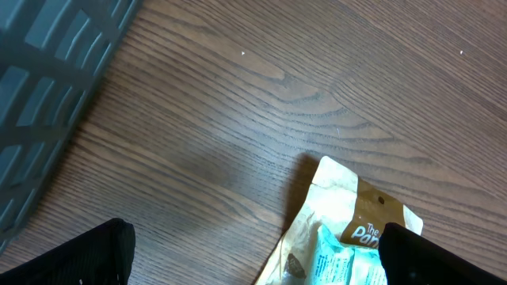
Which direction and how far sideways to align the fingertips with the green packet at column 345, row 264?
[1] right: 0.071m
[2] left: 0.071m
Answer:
[1]
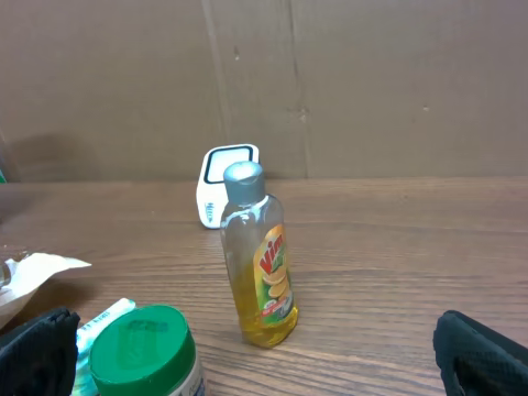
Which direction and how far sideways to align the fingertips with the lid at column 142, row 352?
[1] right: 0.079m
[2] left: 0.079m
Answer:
[2]
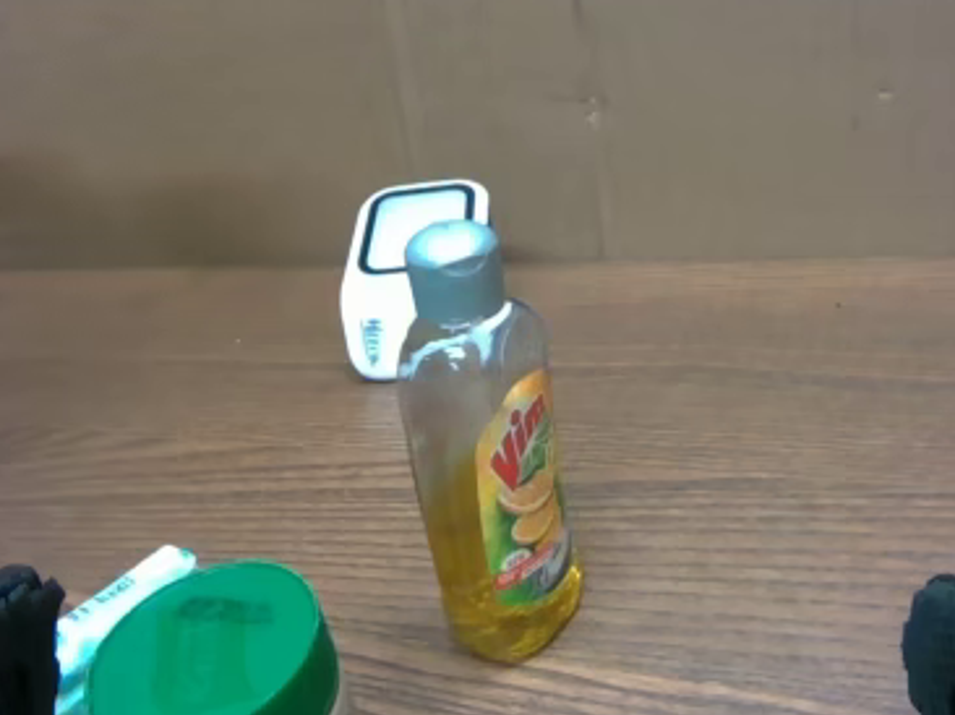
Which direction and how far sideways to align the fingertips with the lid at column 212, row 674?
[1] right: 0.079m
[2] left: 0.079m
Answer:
[2]
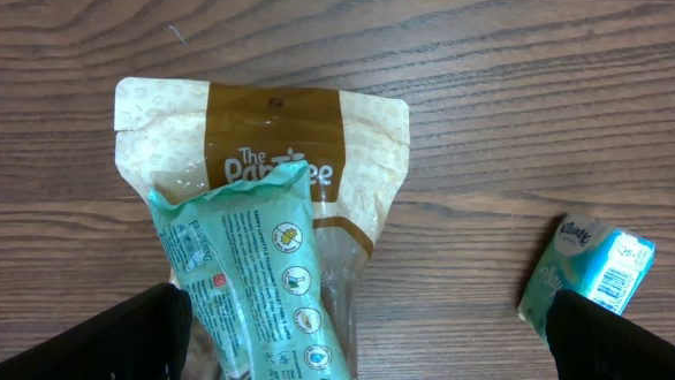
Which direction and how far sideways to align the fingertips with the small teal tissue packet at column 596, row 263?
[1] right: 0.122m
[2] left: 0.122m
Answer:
[1]
